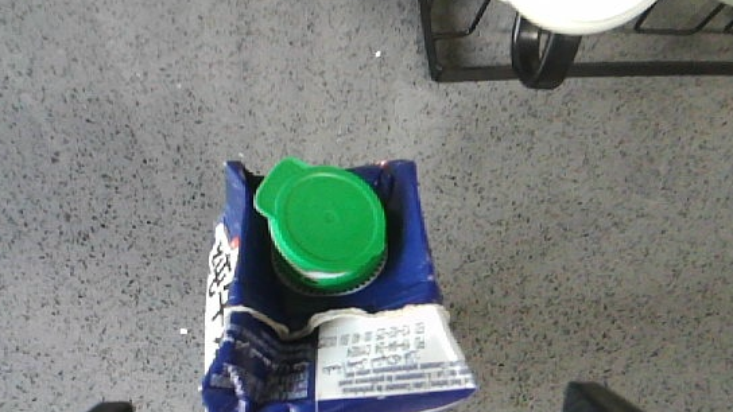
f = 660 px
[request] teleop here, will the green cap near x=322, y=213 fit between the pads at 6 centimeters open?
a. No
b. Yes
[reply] b
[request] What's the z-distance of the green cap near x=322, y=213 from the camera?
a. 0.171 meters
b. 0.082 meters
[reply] a
